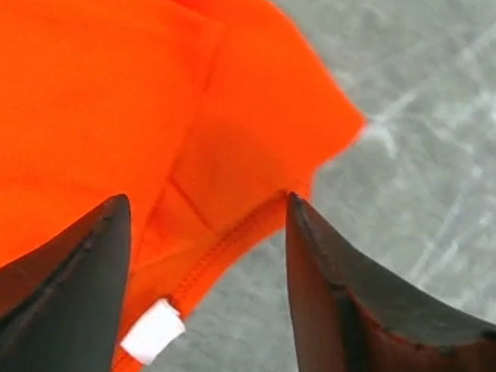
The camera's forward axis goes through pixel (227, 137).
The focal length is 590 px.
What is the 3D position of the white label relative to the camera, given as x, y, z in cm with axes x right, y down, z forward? (-2.8, 7.9, 25.0)
